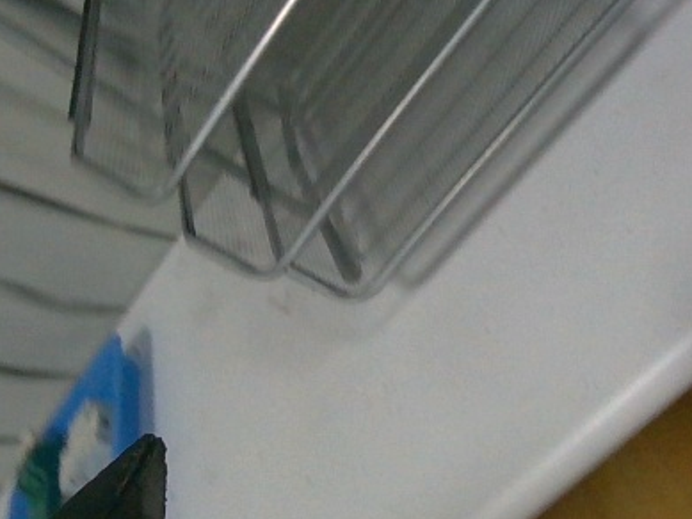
Of pixel <351, 333> and pixel <207, 413>, which has the smaller depth? -> It's pixel <351, 333>.
Guess how far pixel <112, 93> is from the lens. -> Estimated at 423 mm.
Is it pixel <509, 365> or pixel <164, 306> that's closer to the camera? -> Pixel <509, 365> is nearer.
I want to know how far pixel <422, 271> is from the camera. -> Roughly 414 mm from the viewpoint.
Say whether pixel <205, 431> is located less than 1000 mm from the camera that shot this. Return a boolean. -> True
I'd like to know the distance between pixel <205, 431> and pixel <164, 306>. -> approx 186 mm
